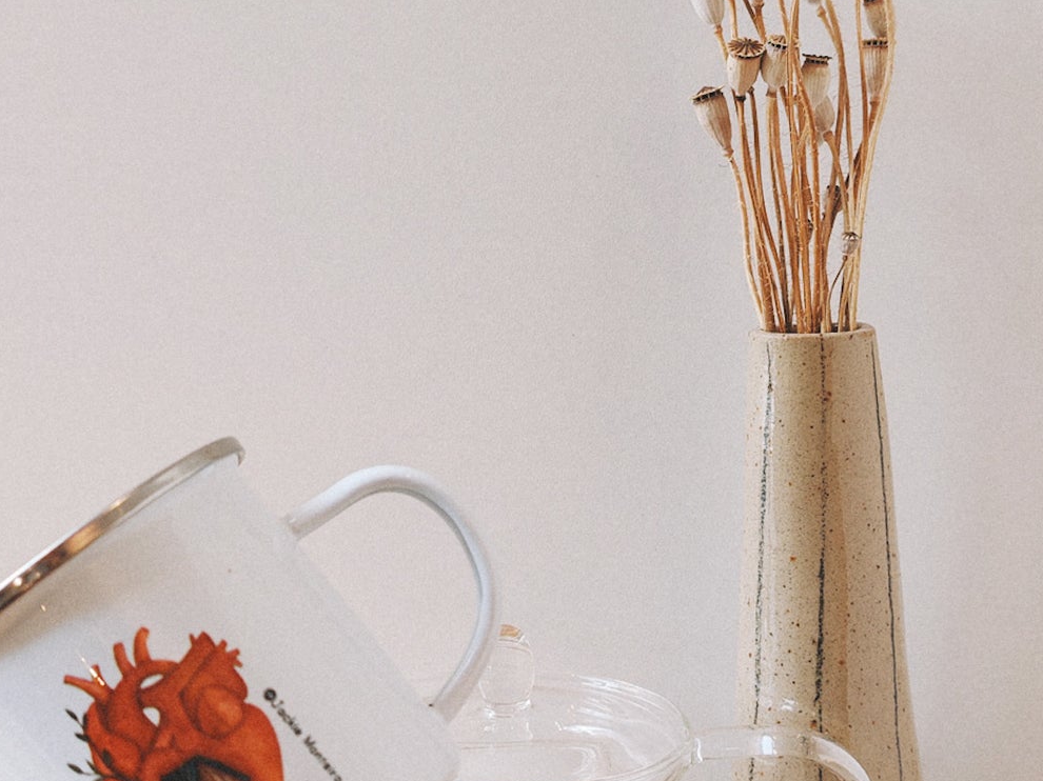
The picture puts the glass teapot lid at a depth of 564 mm.
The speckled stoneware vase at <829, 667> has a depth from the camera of 584 mm.
